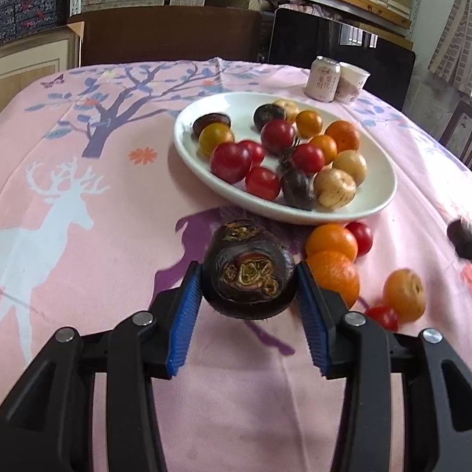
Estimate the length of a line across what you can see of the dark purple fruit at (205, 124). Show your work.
Real size: about 4.1 cm
Opposite edges: (192, 129), (228, 117)
Size in the image = sqrt((228 - 192)^2 + (129 - 117)^2) = 38 px
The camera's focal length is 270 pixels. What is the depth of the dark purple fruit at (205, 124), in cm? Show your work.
Distance = focal length * real size / size in the image = 270 * 4.1 / 38 = 29.1 cm
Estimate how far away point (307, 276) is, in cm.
10.6
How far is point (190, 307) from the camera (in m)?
0.096
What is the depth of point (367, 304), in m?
0.183
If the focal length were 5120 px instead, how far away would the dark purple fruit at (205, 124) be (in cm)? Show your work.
Distance = focal length * real size / size in the image = 5120 * 4.1 / 38 = 552.4 cm
